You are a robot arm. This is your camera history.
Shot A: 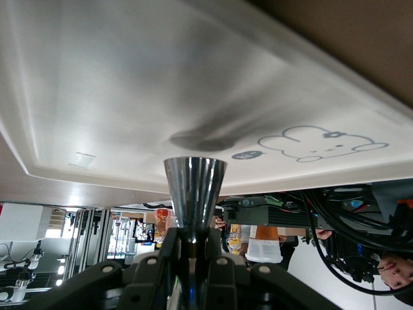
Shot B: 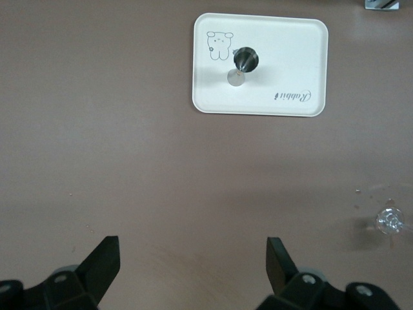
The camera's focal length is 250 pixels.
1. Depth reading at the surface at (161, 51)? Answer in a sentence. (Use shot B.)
By my estimate, the surface at (161, 51) is 0.561 m from the camera.
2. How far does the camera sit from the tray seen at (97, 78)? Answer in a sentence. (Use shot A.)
The tray seen at (97, 78) sits 0.090 m from the camera.
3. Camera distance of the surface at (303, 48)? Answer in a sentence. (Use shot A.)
The camera depth at the surface at (303, 48) is 0.069 m.
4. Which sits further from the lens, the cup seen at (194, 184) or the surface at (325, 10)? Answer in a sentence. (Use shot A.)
Between the surface at (325, 10) and the cup seen at (194, 184), the object deeper in the scene is the cup seen at (194, 184).
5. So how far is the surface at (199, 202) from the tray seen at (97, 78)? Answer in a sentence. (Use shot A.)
The real-world distance between the surface at (199, 202) and the tray seen at (97, 78) is approximately 0.081 m.
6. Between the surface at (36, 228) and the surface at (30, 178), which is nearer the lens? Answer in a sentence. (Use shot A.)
Of the surface at (30, 178) and the surface at (36, 228), the lower depth value goes to the surface at (30, 178).
